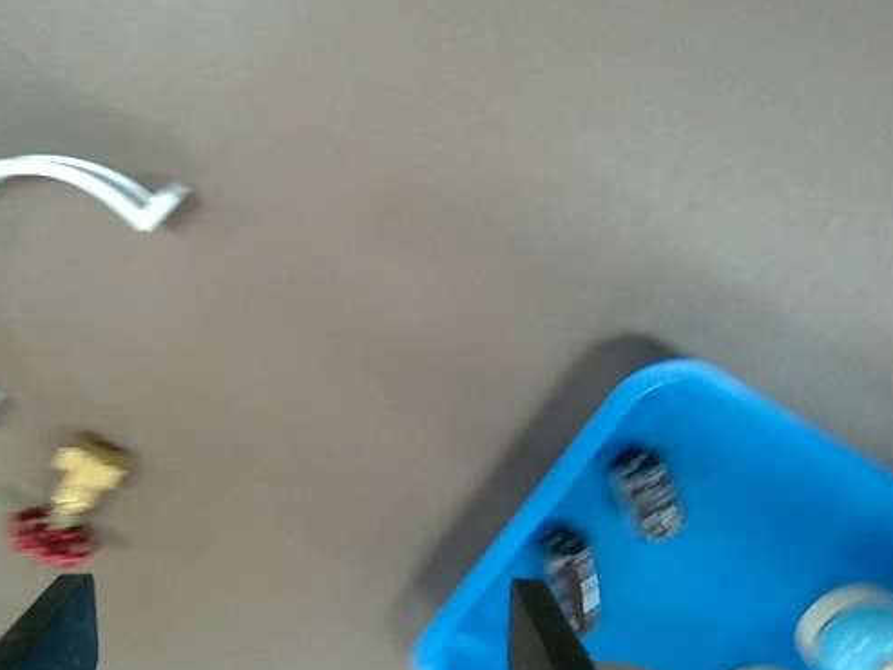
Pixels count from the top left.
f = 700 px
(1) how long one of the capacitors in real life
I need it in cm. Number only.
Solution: 5.3
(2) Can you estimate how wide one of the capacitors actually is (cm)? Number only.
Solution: 3.1
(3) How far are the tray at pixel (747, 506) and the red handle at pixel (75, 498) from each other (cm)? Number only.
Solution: 40.1
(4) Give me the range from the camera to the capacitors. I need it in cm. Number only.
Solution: 39.7
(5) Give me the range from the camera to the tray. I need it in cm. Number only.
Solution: 42.2
